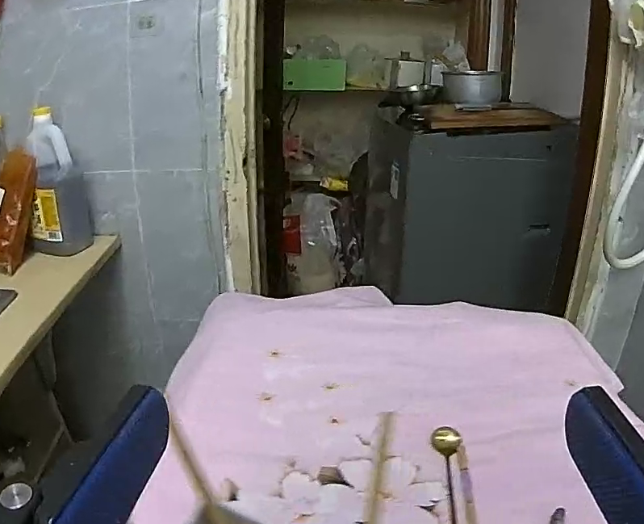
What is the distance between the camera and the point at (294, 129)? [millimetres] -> 2114 mm
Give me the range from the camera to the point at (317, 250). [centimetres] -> 182.0 cm
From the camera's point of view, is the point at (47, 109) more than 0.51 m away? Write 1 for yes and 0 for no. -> 1
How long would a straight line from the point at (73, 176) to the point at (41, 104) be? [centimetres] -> 16.4 cm
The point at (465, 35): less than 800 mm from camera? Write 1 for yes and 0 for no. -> 0
